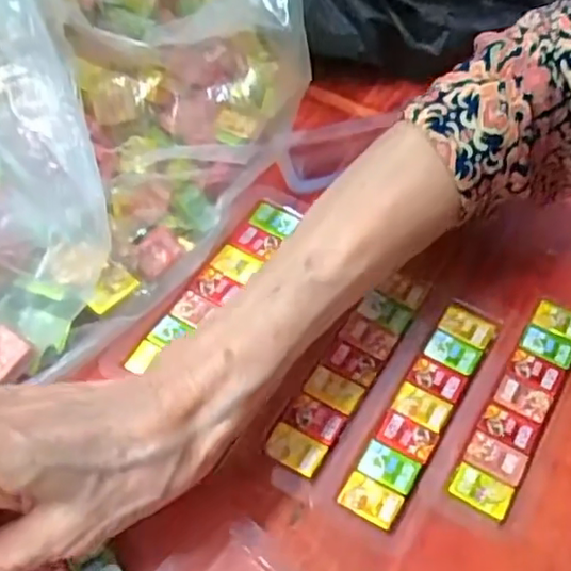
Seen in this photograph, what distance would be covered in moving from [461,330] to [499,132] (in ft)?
0.31

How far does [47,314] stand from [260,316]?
0.384 ft

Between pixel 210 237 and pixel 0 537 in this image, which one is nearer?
pixel 0 537

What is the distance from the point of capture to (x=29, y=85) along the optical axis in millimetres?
305

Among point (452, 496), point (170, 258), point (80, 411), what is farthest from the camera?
point (170, 258)

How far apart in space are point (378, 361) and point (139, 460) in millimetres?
131

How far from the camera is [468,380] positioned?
0.31 m

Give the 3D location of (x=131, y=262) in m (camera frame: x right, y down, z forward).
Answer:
(-0.074, -0.010, 0.332)

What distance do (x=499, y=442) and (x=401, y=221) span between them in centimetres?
10.9

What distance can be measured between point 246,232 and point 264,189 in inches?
1.18

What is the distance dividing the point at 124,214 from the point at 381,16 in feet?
0.63

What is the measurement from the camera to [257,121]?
15.39 inches

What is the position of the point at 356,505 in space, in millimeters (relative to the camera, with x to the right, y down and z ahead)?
(30, 93, 272)

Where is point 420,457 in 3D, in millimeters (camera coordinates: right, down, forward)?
(59, 76, 284)

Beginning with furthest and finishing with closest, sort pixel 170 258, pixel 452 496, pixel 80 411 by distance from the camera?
pixel 170 258 → pixel 452 496 → pixel 80 411

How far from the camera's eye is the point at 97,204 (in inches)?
12.39

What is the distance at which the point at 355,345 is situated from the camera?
0.32m

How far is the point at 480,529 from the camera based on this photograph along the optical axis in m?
0.27

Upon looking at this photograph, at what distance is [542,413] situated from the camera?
0.29 m

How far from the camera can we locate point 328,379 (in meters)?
0.31

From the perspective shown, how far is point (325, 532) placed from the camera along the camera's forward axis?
27.0cm

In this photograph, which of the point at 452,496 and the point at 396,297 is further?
the point at 396,297
